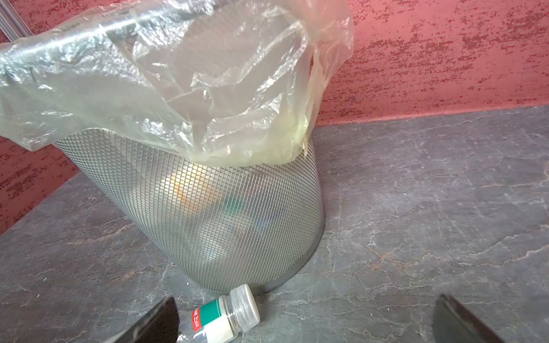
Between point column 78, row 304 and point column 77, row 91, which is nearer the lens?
That's point column 77, row 91.
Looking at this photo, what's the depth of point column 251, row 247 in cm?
Around 27.3 centimeters.
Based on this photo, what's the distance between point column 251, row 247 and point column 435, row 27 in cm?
Somewhere around 43.9 centimeters.
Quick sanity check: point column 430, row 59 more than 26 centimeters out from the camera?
Yes.
